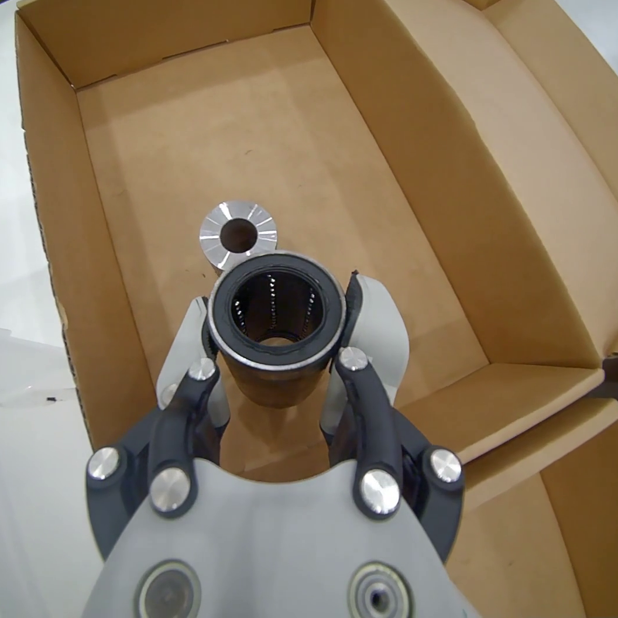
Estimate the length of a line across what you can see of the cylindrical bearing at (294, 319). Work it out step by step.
Real span ≈ 4.9 cm
Edge pixels: (224, 356), (343, 294)
Span in pixels = √((343 - 224)² + (356 - 294)²) = 134 px
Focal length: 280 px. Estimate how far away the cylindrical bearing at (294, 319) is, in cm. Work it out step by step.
Depth = focal length · real span / span in pixels = 280 · 4.9 / 134 = 10.2 cm
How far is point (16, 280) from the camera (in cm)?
18.0
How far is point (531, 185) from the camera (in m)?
0.133
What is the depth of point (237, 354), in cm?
9.5
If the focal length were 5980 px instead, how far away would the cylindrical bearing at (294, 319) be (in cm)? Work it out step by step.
Depth = focal length · real span / span in pixels = 5980 · 4.9 / 134 = 218.7 cm
